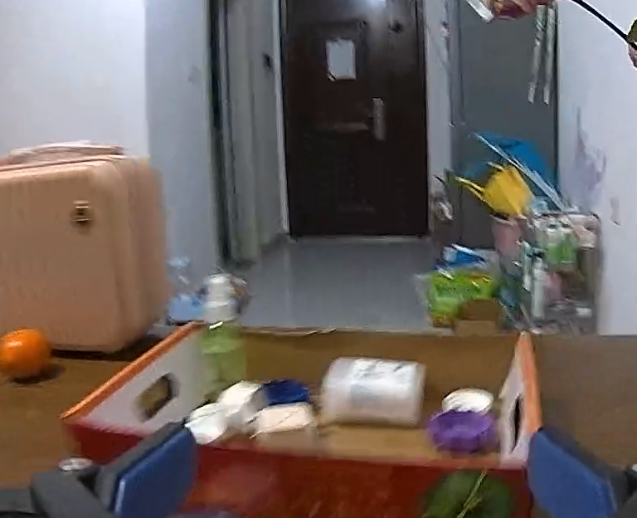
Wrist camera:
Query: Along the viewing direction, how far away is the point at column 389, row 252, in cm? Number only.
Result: 454.5
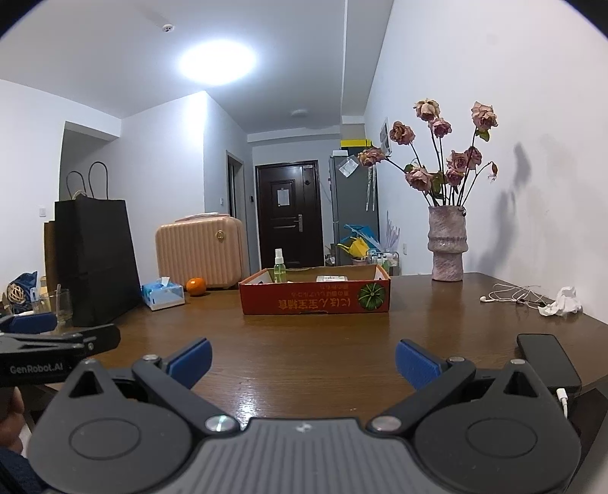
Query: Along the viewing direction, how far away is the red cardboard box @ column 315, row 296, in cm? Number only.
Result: 58.9
